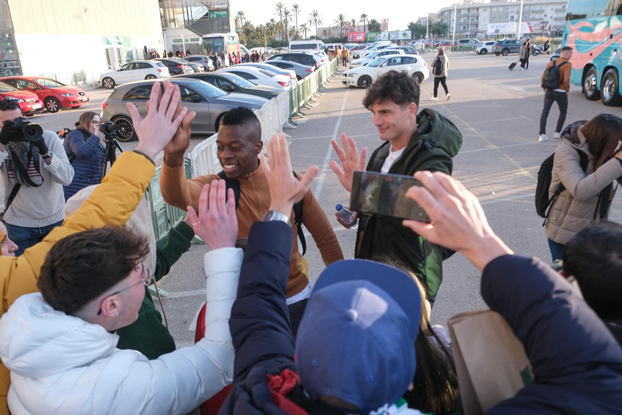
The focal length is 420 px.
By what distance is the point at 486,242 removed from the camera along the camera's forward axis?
1.07 meters

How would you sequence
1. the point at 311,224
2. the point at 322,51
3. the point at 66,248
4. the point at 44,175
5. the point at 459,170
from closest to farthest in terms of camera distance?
the point at 66,248, the point at 311,224, the point at 44,175, the point at 459,170, the point at 322,51

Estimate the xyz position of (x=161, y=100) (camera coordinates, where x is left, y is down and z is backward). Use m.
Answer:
(0.62, -0.44, -1.74)

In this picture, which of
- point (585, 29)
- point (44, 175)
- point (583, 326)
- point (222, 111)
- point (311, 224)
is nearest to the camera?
point (583, 326)

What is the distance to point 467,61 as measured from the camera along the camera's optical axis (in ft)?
133

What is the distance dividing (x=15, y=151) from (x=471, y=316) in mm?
4171

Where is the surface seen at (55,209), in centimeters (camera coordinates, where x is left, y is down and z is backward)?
(251, 2, -416)

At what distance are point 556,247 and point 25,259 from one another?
3576 millimetres

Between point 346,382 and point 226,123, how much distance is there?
6.59 feet

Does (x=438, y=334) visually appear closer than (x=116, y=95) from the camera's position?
Yes

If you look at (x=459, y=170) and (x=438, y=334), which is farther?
(x=459, y=170)

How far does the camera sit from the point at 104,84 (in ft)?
96.5

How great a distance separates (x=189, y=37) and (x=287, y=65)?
40175 millimetres

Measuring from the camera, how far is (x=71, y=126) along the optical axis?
15562mm

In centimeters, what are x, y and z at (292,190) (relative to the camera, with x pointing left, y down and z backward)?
(6, -6, -148)

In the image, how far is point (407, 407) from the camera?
107 centimetres

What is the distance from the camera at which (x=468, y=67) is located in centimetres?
3297

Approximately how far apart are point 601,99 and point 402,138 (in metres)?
15.4

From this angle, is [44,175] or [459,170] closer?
[44,175]

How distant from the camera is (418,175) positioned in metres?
1.13

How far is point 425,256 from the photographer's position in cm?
234

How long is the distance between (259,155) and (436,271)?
4.17 feet

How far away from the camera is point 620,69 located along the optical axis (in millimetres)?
12977
